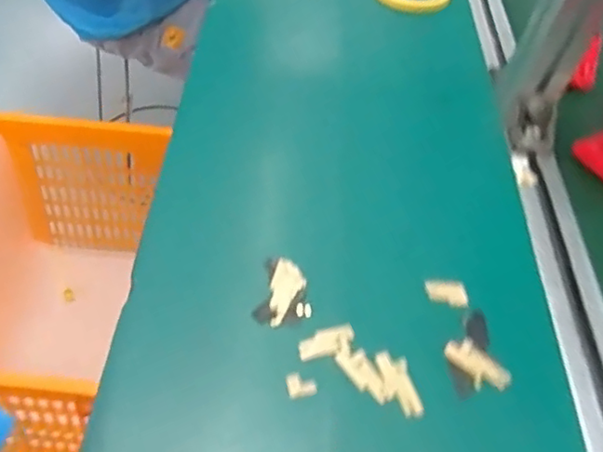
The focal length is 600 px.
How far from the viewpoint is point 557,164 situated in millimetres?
571

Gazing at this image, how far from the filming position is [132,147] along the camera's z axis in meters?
1.005

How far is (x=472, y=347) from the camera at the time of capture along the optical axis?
17.57 inches

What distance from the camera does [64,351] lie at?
113.1 cm

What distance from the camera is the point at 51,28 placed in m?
1.643

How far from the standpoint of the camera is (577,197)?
21.78 inches

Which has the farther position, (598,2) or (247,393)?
(598,2)

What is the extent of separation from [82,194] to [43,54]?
81.1cm

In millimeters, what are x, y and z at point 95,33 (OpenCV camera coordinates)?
(-361, -335, 963)

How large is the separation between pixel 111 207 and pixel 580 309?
86.5 cm

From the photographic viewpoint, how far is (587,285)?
19.65 inches

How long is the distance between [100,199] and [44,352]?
0.307 m

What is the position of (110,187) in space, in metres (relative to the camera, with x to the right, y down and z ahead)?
(-0.364, -0.074, 1.082)

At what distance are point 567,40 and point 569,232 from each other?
15.8 centimetres

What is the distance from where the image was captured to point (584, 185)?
563 mm

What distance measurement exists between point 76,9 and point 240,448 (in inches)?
31.53

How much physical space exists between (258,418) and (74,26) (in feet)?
2.620

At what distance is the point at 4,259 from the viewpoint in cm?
103.4

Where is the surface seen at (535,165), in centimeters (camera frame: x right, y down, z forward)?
(19.6, -5.8, 56.2)
